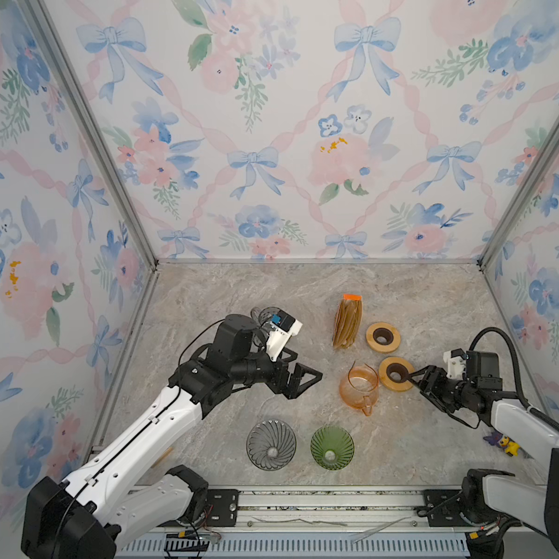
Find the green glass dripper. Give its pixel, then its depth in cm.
(331, 448), 82.7 cm
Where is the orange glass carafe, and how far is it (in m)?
(356, 392), 0.952 m
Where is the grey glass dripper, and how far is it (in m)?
(272, 445), 0.823 m
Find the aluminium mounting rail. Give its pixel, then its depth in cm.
(230, 511), 75.0 cm
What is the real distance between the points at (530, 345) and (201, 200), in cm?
110.5
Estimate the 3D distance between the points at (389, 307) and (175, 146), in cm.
79.6
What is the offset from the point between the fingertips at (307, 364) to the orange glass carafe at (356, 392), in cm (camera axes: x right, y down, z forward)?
13.9, 11.7, 21.5
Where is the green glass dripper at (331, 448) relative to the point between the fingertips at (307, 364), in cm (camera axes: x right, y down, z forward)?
6.0, 21.6, 9.0
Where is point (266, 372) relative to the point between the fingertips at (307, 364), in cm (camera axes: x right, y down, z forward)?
-8.0, -0.2, -8.7
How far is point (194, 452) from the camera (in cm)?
83.4
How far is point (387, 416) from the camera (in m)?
0.89
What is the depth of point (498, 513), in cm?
69.0
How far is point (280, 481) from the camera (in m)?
0.80
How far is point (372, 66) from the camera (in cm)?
82.7
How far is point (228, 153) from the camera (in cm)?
98.5
